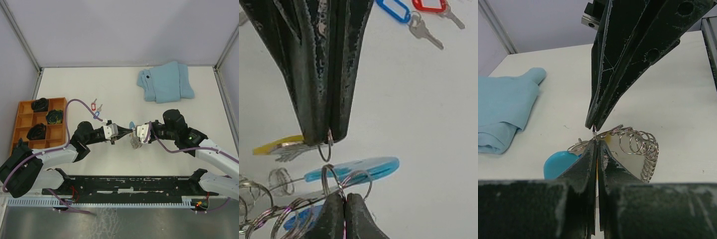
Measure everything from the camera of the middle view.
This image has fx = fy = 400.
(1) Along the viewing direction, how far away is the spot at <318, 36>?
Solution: 11.7 centimetres
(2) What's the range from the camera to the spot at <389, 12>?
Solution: 42.3 centimetres
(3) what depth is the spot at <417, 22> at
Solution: 44.7 centimetres
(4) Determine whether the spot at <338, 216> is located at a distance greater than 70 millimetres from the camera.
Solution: yep
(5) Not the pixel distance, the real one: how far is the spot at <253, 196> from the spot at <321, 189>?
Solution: 6.2 centimetres
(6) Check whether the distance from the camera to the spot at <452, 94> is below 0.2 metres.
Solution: nope
